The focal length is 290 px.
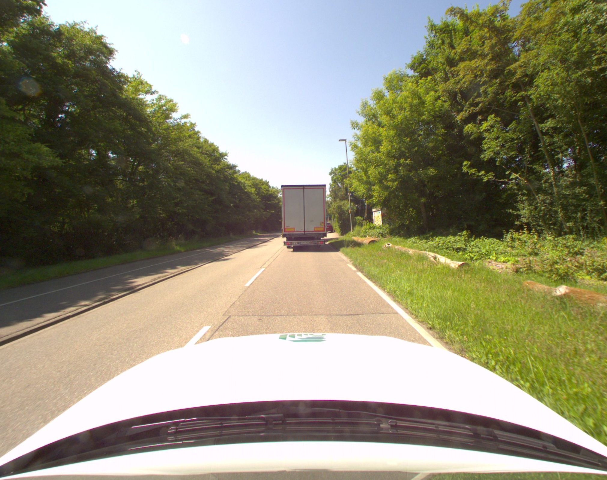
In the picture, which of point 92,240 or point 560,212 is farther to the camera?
point 92,240

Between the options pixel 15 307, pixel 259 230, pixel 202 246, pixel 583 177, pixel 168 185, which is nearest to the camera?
pixel 15 307

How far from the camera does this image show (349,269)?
9639 mm

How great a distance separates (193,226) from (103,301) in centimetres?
2536

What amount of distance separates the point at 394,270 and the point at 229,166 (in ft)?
125

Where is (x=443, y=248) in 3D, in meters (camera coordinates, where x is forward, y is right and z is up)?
(10.39, 4.92, -0.28)

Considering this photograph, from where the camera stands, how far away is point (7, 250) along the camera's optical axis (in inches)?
607

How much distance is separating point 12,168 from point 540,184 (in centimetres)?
2319

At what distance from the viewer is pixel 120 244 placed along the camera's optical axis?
21.1 metres

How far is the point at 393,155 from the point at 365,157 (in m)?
1.91

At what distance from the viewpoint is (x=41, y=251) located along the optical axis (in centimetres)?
1624

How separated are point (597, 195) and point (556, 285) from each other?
28.9 feet

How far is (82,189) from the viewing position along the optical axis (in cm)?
1541

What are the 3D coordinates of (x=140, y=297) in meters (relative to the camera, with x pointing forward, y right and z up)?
(7.46, -4.18, -1.43)

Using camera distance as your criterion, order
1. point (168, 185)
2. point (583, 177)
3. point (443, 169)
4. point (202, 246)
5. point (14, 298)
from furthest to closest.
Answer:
point (202, 246) > point (168, 185) > point (443, 169) > point (583, 177) > point (14, 298)

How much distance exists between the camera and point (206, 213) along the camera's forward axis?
3487 centimetres

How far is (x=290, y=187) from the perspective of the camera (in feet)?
53.0

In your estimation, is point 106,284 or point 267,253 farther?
point 267,253

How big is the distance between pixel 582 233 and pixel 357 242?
974 cm

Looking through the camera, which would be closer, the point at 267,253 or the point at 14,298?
the point at 14,298

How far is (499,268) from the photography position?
8.28m

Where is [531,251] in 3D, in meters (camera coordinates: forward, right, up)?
(9.91, 7.59, -0.36)

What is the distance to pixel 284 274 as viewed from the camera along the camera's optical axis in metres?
8.86
